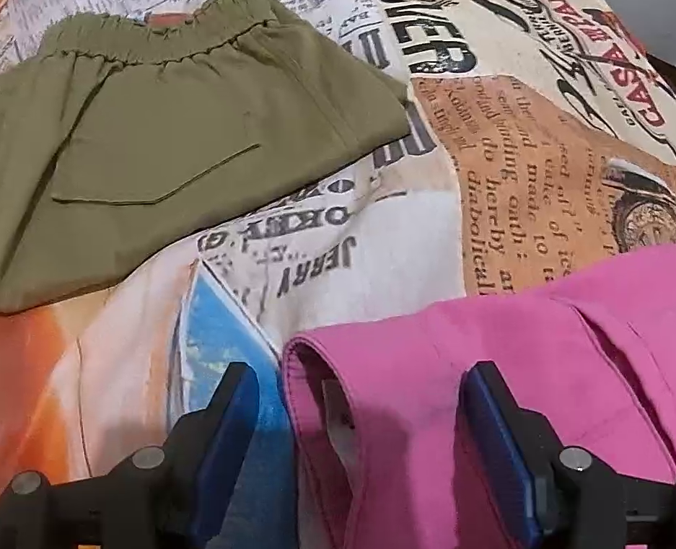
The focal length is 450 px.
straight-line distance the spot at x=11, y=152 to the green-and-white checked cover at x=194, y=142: No green-and-white checked cover in this image.
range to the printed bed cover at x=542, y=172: 7 in.
